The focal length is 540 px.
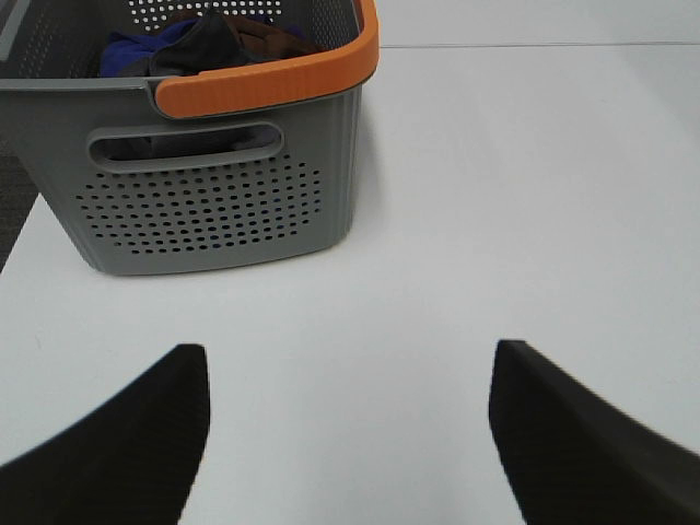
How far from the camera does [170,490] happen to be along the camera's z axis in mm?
97

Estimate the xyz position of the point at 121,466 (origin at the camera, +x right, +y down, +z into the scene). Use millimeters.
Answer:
(-32, 32, 77)

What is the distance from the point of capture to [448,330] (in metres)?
0.42

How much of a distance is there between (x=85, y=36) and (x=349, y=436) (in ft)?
1.56

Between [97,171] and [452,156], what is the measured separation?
0.34 metres

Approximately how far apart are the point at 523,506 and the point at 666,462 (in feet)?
0.13

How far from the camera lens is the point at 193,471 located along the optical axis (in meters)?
0.11

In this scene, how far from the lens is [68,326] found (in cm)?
42.1

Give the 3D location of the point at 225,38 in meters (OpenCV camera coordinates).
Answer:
(-0.119, -0.195, 0.531)

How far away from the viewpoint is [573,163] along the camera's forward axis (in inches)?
21.90

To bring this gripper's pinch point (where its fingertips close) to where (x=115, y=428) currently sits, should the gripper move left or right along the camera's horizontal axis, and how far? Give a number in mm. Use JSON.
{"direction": "left", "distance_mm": 35}

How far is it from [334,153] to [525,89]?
14.35 inches

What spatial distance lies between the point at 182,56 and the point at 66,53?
10.5 centimetres

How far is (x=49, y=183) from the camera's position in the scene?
1.194ft

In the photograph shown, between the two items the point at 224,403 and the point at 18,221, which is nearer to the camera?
the point at 224,403

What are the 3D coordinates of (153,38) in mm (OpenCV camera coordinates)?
(-199, -204, 557)

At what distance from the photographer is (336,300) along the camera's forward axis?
440mm

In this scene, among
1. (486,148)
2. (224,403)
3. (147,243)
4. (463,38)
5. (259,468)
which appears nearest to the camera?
(259,468)

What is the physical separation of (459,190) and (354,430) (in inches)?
10.25

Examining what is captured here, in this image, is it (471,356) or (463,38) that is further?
(463,38)

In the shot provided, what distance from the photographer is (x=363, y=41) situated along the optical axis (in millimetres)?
331

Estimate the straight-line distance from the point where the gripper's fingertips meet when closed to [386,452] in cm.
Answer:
26.3

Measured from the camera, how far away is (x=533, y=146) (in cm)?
57.6

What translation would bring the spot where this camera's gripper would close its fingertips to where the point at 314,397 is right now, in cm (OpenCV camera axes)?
(-2.4, 8.1, 26.3)

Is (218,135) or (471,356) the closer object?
(218,135)

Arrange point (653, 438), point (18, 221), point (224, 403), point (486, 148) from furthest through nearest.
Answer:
point (18, 221)
point (486, 148)
point (224, 403)
point (653, 438)

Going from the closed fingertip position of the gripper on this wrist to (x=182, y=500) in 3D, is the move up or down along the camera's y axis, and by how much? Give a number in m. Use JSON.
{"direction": "down", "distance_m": 0.018}
